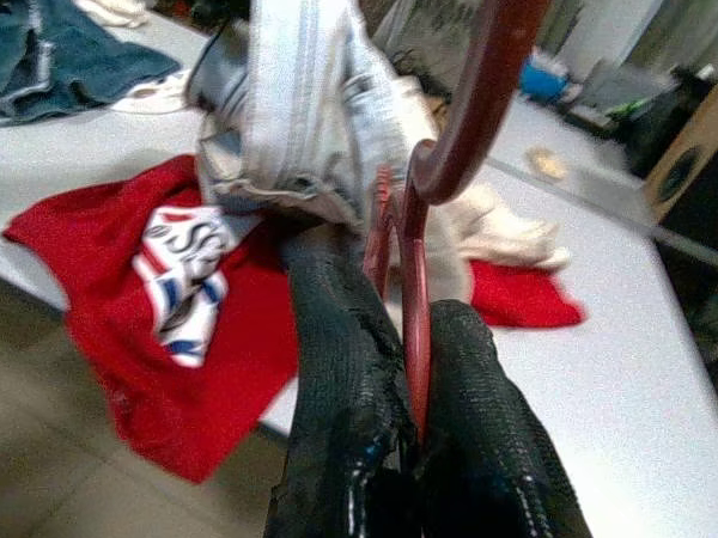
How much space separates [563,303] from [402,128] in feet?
1.137

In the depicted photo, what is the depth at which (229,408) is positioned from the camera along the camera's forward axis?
0.306 m

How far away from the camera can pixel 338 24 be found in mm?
286

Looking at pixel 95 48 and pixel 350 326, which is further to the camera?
pixel 95 48

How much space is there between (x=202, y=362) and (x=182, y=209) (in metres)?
0.123

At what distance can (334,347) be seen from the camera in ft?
0.219

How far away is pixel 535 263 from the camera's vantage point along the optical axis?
0.561 meters

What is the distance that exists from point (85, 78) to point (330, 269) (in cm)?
62.8

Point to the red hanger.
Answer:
(460,133)

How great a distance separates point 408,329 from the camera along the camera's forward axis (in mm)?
78

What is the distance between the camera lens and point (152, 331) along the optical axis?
0.302 metres

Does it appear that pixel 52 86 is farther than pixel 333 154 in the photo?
Yes

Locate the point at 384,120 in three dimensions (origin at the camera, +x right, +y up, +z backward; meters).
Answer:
(0.016, 0.093, -0.299)

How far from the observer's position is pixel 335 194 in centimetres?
32.3

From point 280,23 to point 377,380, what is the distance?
26.9 cm

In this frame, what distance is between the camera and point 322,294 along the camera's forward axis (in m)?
0.077

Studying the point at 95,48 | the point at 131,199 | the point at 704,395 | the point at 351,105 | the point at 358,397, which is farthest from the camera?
the point at 95,48

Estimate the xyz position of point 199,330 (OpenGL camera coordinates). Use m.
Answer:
(-0.105, -0.041, -0.318)
